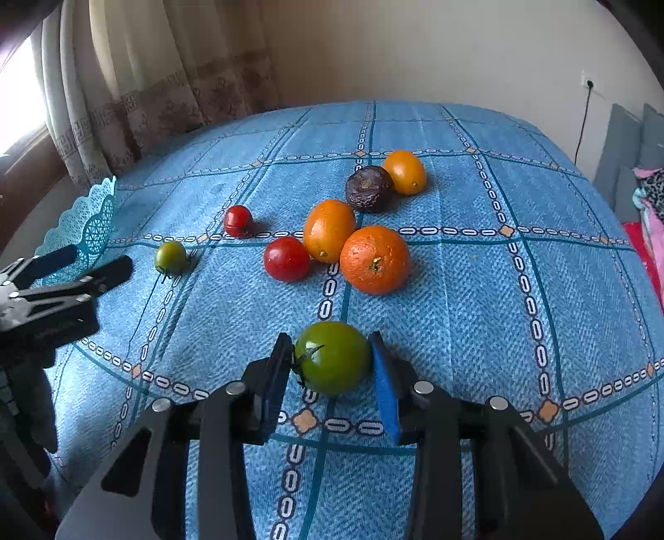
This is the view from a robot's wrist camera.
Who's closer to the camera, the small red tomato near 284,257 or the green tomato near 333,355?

the green tomato

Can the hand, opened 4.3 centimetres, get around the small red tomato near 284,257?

yes

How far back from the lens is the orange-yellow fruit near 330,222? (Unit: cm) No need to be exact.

15 centimetres

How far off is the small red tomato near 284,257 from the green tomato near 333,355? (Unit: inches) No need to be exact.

3 inches

